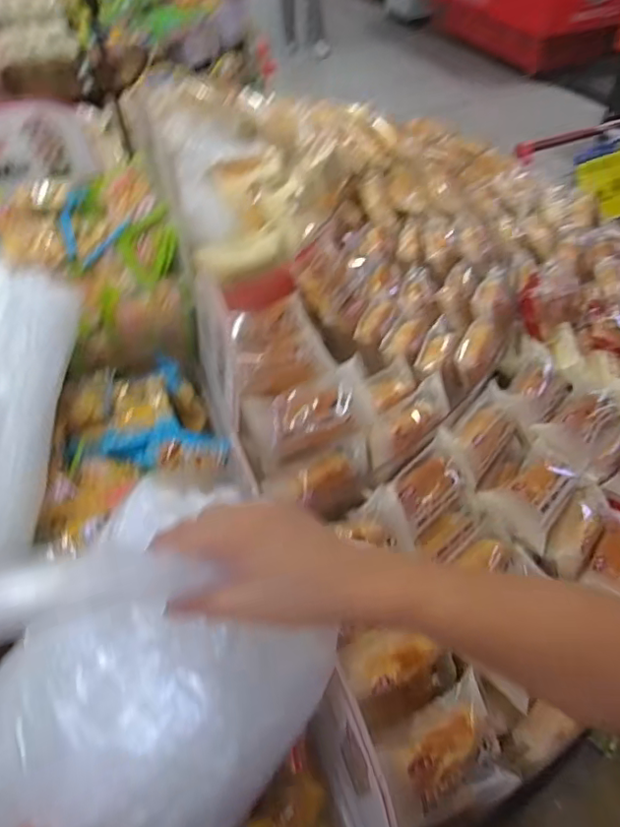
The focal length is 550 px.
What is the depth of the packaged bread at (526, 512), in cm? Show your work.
Opposite edges: (568, 469), (529, 551)
Physical span ~ 10.6 cm
Span in pixels = sqrt((568 - 529)**2 + (551 - 469)**2) = 91 px
Depth = focal length * physical span / span in pixels = 550 * 10.6 / 91 = 64.1 cm
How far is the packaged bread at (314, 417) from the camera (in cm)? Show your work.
Opposite edges: (245, 440), (369, 395)
Physical span ~ 15.4 cm
Span in pixels = sqrt((369 - 245)**2 + (440 - 395)**2) = 132 px
Depth = focal length * physical span / span in pixels = 550 * 15.4 / 132 = 64.2 cm
